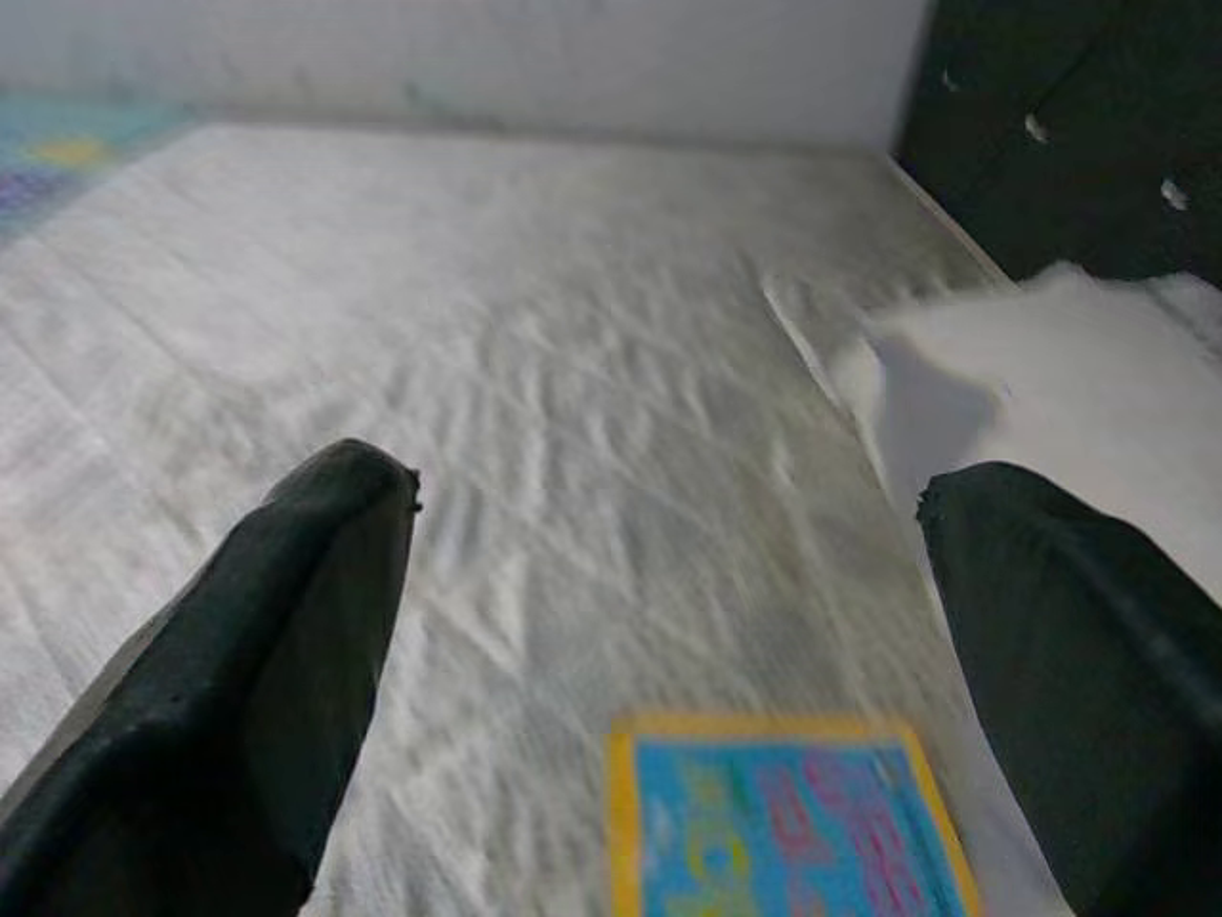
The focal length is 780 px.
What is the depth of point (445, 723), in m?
0.45
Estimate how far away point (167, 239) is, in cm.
93.5
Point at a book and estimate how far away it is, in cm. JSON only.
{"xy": [785, 839], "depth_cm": 40.7}
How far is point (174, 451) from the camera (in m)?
0.62
